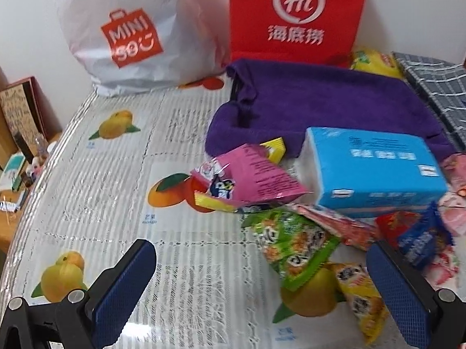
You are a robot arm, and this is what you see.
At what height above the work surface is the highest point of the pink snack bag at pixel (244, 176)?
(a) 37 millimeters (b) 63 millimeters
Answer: b
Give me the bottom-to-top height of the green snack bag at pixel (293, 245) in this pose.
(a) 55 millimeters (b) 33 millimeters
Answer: a
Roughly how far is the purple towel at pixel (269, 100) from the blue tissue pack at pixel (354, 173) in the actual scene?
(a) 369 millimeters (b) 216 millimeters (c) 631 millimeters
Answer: b
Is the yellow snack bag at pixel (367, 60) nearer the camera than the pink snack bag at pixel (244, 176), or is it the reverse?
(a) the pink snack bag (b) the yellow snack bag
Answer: a
